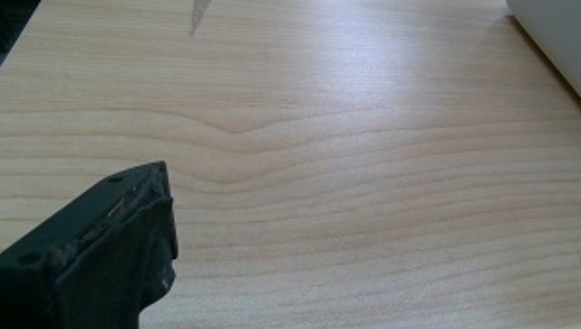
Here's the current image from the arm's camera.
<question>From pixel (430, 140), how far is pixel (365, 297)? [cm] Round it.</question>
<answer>Just about 8 centimetres.</answer>
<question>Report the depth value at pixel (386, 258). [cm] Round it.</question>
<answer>Approximately 13 centimetres.</answer>
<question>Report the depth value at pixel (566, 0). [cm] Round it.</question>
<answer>That's 20 centimetres.</answer>
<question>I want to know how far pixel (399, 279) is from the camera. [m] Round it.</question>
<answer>Around 0.13 metres.</answer>
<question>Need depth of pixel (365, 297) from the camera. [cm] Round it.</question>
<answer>It's roughly 12 centimetres from the lens.</answer>
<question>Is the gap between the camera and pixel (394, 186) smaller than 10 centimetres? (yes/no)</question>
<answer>No.</answer>
